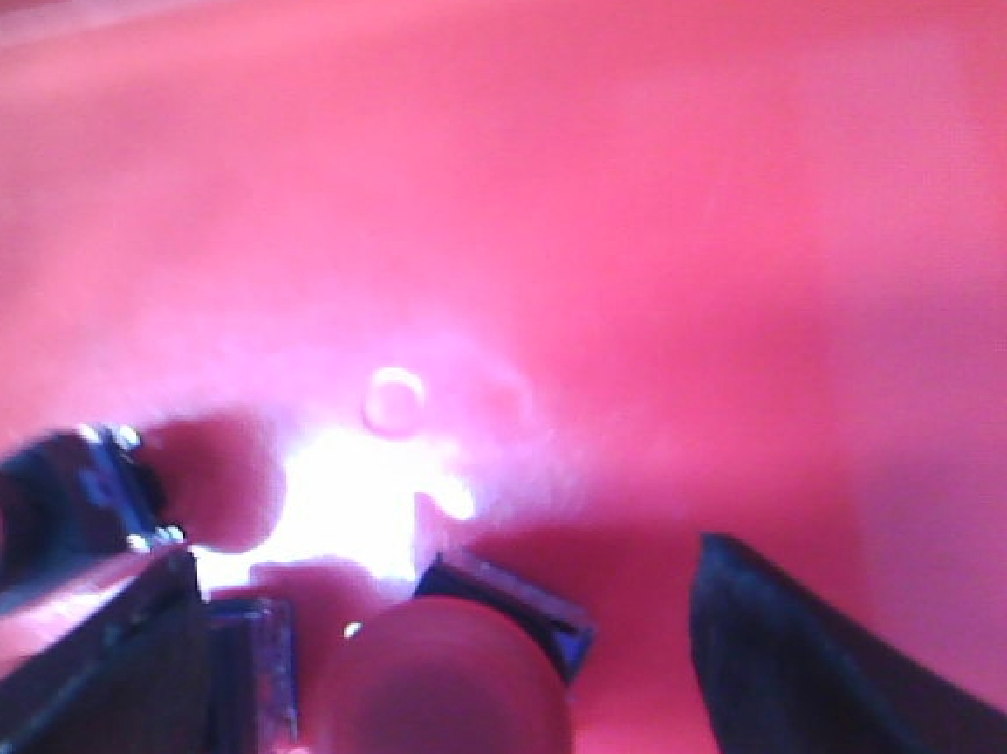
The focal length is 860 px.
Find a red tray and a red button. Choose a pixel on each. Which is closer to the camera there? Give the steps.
Red tray: at (676, 238), depth ~ 19.4 cm
Red button: at (445, 711), depth ~ 11.8 cm
Depths: 11.8 < 19.4
Closer to the camera: red button
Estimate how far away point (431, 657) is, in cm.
12.0
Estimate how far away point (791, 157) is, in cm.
19.1
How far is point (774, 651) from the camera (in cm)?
9.1
